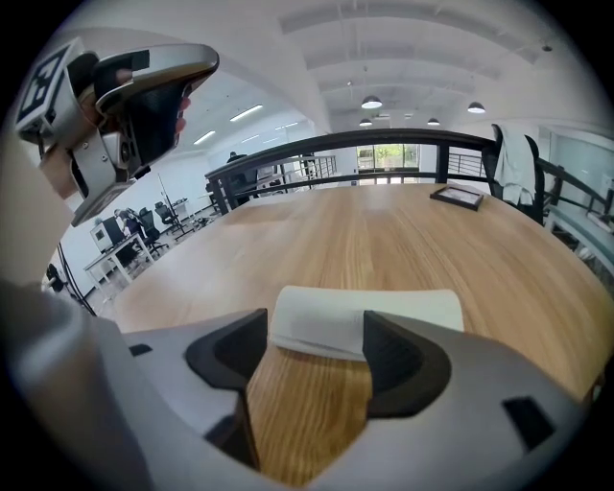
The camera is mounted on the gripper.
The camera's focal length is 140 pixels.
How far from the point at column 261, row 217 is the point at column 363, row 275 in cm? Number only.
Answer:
42.2
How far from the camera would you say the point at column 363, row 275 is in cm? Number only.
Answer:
19.0
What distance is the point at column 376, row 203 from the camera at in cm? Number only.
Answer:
42.7
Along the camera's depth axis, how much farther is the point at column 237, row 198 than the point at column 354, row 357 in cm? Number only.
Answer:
94.7
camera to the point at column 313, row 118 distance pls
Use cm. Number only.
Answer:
353.7
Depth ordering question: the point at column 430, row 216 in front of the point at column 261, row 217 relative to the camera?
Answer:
yes
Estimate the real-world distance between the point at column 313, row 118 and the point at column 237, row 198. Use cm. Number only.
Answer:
423.5
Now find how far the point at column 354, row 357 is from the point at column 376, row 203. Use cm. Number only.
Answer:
43.1
